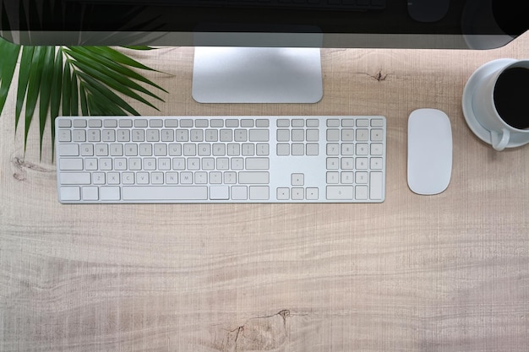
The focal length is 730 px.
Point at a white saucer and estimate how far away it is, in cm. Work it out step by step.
Pixel: (469, 100)
Opposite edges: (481, 139), (482, 66)
Apparent size = sqrt((482 - 481)^2 + (139 - 66)^2) = 73 px
Actual size ≈ 9.7 cm
Depth = focal length * actual size / apparent size = 730 * 9.7 / 73 = 97.0 cm
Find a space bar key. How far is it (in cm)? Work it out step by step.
Pixel: (164, 192)
Opposite edges: (122, 193), (207, 192)
Apparent size = sqrt((207 - 122)^2 + (193 - 192)^2) = 85 px
Actual size ≈ 11.2 cm
Depth = focal length * actual size / apparent size = 730 * 11.2 / 85 = 96.2 cm
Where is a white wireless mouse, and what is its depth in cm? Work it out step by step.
Pixel: (429, 151)
Opposite edges: (429, 109), (429, 194)
Apparent size = 194 - 109 = 85 px
Actual size ≈ 11.3 cm
Depth = focal length * actual size / apparent size = 730 * 11.3 / 85 = 97.0 cm
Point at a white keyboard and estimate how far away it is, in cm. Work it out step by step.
Pixel: (222, 159)
Opposite edges: (57, 161), (384, 159)
Apparent size = sqrt((384 - 57)^2 + (161 - 159)^2) = 327 px
Actual size ≈ 43.1 cm
Depth = focal length * actual size / apparent size = 730 * 43.1 / 327 = 96.2 cm
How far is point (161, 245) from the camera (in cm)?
97.3
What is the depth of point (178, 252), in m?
0.97
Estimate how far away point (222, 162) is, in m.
0.96
